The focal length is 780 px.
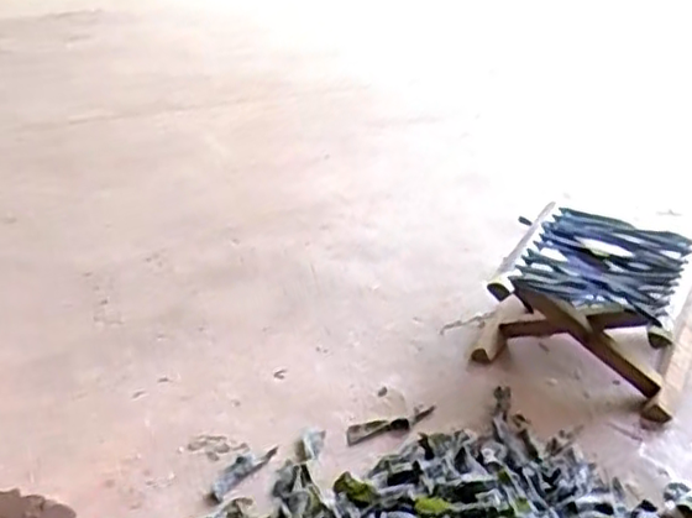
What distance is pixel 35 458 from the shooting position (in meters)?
0.892

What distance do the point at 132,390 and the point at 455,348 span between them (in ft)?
1.432

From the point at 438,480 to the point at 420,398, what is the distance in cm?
18.1

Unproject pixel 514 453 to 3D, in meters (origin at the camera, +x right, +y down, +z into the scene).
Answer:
(0.192, 0.221, 0.897)

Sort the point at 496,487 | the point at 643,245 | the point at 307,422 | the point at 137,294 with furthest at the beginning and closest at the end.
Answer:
the point at 137,294 → the point at 643,245 → the point at 307,422 → the point at 496,487

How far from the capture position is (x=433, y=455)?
0.887 m

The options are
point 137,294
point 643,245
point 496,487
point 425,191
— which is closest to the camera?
point 496,487

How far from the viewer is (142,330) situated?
111.1cm

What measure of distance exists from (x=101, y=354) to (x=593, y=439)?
640 mm

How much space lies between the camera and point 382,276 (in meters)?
1.239

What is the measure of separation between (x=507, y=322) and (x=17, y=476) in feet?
2.150

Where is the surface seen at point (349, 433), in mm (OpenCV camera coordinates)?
(4, 208, 939)

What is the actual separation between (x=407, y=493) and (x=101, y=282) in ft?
2.175

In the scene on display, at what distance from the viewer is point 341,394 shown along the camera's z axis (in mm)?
1002

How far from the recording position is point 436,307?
1.171m

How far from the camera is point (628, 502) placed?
845 mm

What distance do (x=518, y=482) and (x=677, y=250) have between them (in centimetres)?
41.0

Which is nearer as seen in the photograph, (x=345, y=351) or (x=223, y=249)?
(x=345, y=351)

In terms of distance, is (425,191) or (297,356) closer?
(297,356)

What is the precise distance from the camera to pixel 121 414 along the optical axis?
96.1 centimetres

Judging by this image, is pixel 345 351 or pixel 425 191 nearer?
pixel 345 351

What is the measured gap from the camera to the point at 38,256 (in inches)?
47.99

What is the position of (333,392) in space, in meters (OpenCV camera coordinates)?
(-0.017, 0.171, 1.004)
